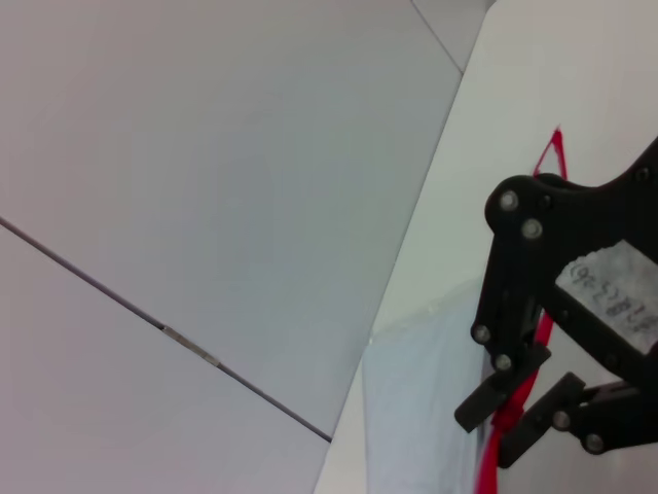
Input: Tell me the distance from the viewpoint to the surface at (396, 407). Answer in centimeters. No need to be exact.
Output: 46
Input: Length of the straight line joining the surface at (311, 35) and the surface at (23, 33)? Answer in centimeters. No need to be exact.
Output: 23
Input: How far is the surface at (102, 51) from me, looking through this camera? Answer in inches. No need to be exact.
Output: 15
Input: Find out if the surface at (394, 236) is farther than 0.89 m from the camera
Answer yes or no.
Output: No.
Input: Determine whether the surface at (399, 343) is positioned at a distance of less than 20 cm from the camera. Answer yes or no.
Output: No.
